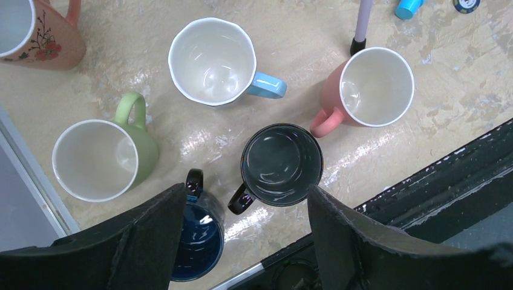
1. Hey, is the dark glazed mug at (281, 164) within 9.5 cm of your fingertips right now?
no
